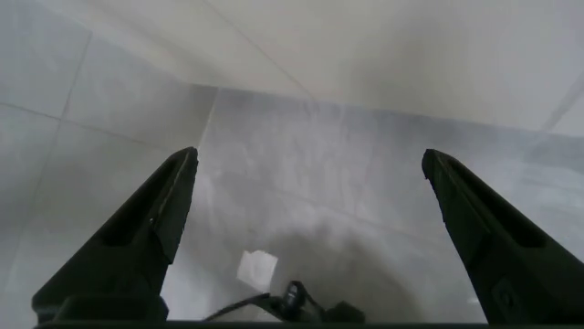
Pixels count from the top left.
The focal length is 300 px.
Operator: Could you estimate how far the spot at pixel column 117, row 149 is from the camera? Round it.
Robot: Roughly 30in
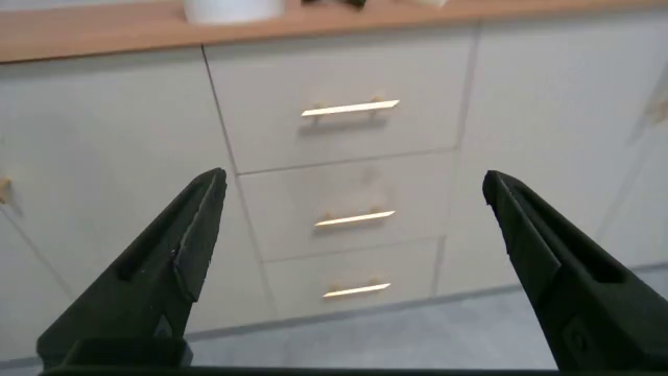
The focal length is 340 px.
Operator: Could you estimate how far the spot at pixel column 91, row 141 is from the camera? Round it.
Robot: Roughly 20in
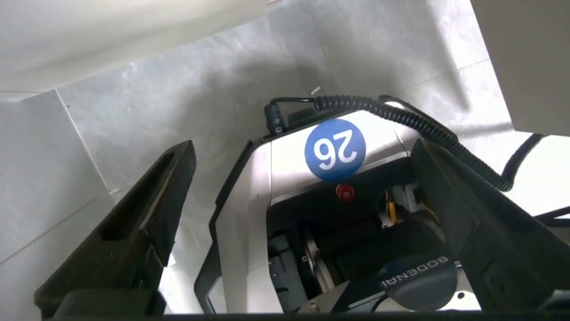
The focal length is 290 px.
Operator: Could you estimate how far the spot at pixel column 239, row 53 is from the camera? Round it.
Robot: Roughly 24in
